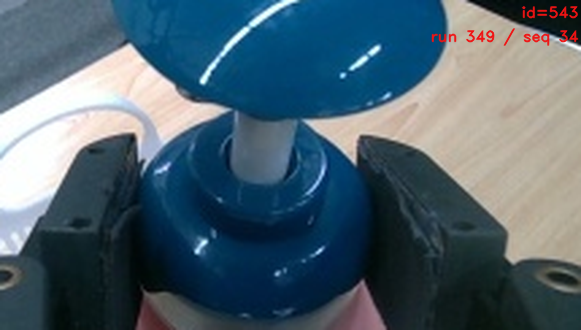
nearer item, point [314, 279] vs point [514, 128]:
point [314, 279]
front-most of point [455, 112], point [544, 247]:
point [544, 247]
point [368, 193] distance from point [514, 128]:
38.4 centimeters
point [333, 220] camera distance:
9.2 centimeters
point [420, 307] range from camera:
8.4 centimeters
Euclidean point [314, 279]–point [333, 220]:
1.0 centimeters
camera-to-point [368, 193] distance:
10.3 centimeters
